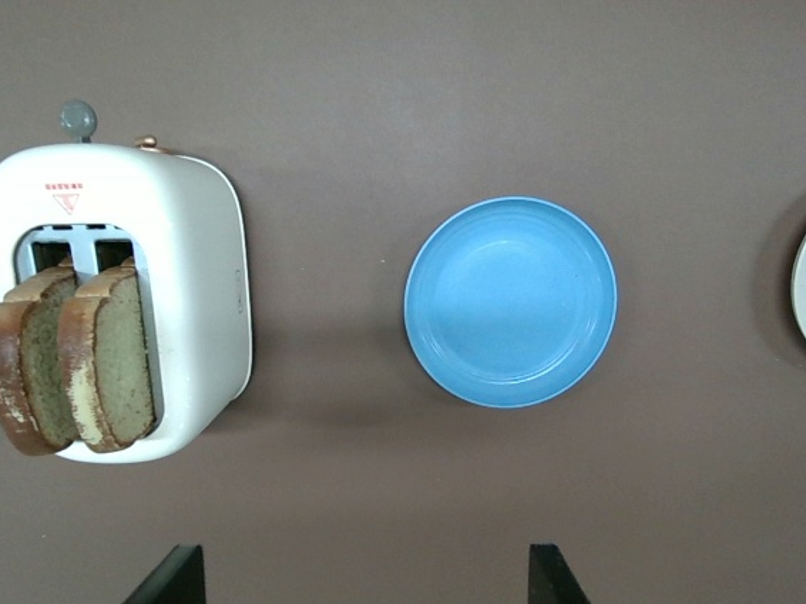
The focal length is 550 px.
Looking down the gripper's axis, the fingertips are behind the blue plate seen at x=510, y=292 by 15 in.
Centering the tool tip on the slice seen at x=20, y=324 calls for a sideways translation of 8 in left.
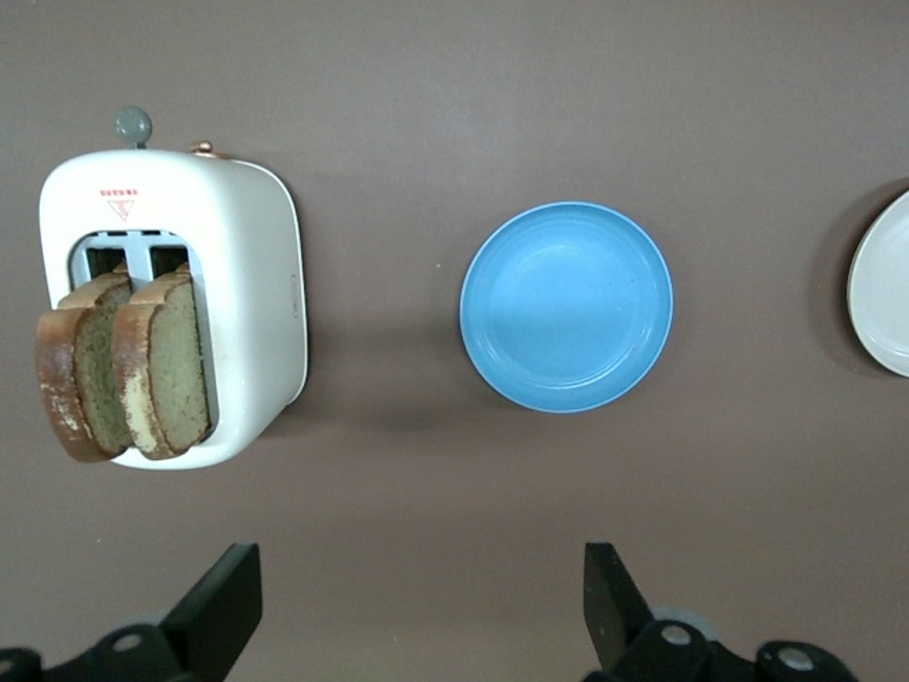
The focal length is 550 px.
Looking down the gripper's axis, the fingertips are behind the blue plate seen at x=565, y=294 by 15 in.
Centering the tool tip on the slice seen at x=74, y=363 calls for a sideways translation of 8 in left.
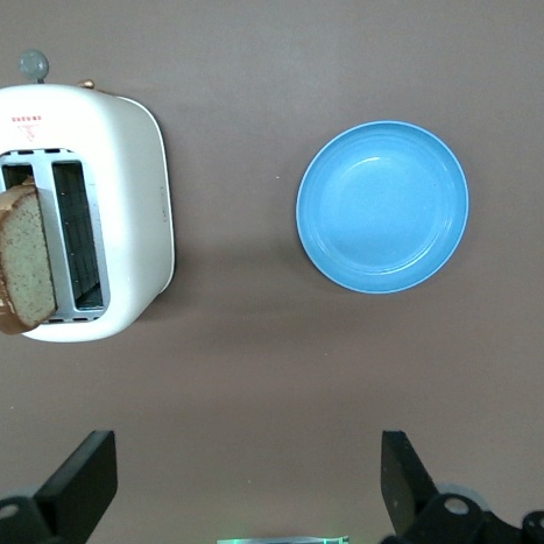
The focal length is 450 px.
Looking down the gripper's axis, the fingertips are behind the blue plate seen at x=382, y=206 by 15 in.
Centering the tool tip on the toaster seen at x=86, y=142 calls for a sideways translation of 6 in left.
